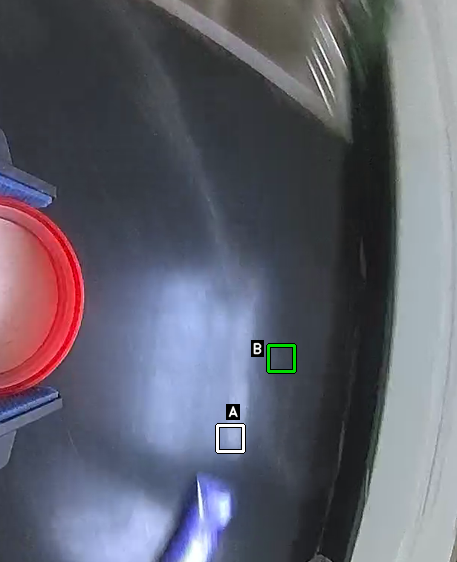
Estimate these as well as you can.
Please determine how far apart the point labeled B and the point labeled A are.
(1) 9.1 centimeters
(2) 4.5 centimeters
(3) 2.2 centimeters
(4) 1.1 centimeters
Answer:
(1)
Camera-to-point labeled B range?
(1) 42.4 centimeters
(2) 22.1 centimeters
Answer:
(1)
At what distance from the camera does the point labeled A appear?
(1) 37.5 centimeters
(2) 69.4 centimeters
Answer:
(1)
